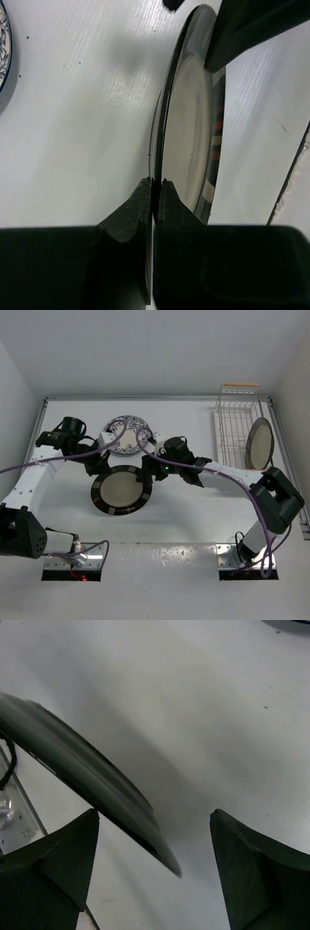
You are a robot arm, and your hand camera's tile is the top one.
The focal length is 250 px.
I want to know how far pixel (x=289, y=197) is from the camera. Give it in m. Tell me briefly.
Pixel (x=289, y=197) sits 0.342 metres from the camera.
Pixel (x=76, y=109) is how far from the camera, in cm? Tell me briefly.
Pixel (x=76, y=109) is at a depth of 30.8 centimetres.
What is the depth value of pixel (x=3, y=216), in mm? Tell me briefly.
The camera sees pixel (x=3, y=216) at a depth of 312 millimetres.
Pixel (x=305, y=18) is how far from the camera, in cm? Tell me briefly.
From the viewpoint of this photo, pixel (x=305, y=18) is 14.9 centimetres away.
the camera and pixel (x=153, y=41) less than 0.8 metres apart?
yes
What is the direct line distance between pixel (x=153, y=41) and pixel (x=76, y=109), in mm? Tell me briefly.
The straight-line distance between pixel (x=153, y=41) and pixel (x=76, y=109) is 124 millimetres.
